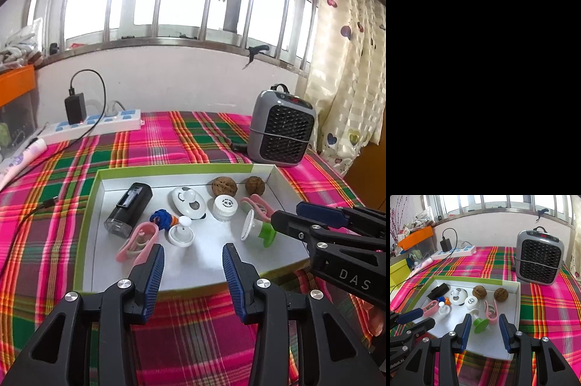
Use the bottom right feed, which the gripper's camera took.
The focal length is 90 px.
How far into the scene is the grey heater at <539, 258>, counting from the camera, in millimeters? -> 161 millimeters.
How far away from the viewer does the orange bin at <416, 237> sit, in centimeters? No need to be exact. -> 33 centimeters.
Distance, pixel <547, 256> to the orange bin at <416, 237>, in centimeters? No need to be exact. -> 60 centimeters.
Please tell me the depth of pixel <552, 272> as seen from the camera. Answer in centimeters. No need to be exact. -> 16 centimeters.
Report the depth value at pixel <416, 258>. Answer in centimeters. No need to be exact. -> 43 centimeters.
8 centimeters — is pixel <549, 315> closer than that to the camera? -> No.
